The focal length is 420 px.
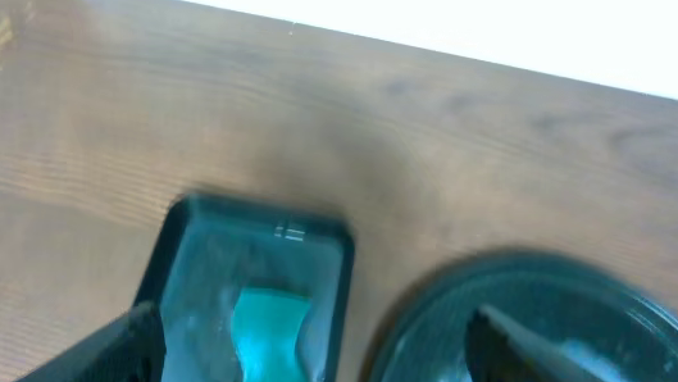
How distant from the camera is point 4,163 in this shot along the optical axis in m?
0.453

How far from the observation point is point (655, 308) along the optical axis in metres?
0.434

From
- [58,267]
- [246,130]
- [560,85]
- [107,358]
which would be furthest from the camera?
[560,85]

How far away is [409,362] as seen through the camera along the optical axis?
1.305 ft

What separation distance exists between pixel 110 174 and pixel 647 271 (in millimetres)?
602

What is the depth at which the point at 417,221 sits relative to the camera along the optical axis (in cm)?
46.7

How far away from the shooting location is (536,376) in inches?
2.80

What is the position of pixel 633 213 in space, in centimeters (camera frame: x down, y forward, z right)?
(2.6, 49.6, 34.0)

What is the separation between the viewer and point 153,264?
0.407 m

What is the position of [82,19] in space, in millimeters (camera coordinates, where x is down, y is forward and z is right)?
(-243, 560, -364)

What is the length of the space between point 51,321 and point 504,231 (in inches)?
18.63

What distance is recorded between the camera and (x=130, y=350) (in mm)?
79

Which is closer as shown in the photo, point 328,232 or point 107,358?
point 107,358

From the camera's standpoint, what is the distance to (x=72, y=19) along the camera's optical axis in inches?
21.98

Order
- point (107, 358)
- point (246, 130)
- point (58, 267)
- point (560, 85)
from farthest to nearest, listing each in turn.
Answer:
point (560, 85), point (246, 130), point (58, 267), point (107, 358)

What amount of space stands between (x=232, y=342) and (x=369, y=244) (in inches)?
6.68

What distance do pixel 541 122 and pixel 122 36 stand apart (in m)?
0.573

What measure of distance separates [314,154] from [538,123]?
0.293 meters

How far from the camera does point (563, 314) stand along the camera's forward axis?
432 mm

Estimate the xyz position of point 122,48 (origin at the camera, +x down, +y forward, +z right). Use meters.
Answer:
(-0.194, 0.542, -0.295)

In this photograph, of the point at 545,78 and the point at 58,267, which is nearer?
the point at 58,267

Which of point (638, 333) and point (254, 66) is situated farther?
point (254, 66)

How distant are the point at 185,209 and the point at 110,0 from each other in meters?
0.372
